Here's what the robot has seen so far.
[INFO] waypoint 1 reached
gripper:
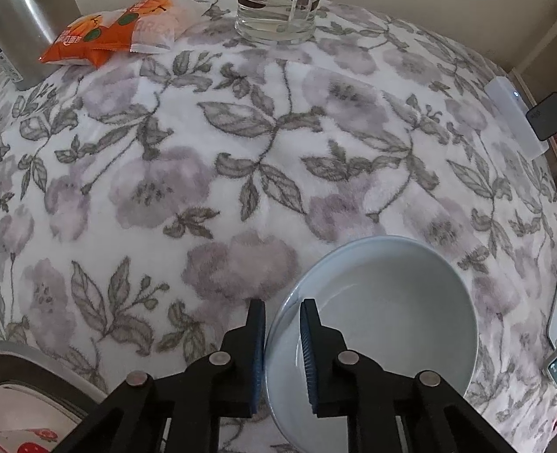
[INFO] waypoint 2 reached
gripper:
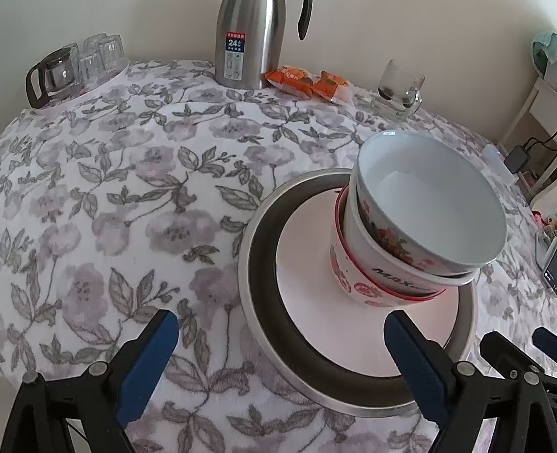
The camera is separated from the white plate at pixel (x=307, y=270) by 20.4 centimeters.
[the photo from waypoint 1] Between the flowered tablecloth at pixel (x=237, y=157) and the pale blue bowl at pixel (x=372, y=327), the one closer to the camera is the pale blue bowl.
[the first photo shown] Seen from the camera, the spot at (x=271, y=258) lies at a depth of 16.4 centimeters.
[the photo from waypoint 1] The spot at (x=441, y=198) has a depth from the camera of 18.6 centimeters.
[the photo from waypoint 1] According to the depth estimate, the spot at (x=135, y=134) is 17.9 centimeters from the camera.
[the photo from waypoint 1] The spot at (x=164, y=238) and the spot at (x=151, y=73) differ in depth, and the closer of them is the spot at (x=164, y=238).
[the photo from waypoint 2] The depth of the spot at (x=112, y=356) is 18.8 centimeters.
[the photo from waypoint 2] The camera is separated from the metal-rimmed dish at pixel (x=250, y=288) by 18.9 centimeters.
